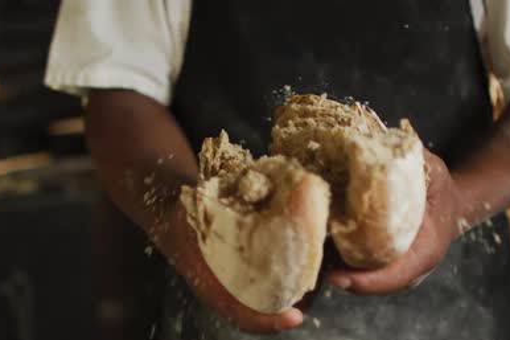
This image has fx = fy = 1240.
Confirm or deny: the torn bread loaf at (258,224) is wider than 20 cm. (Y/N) N
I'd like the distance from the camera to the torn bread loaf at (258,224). 0.944 m
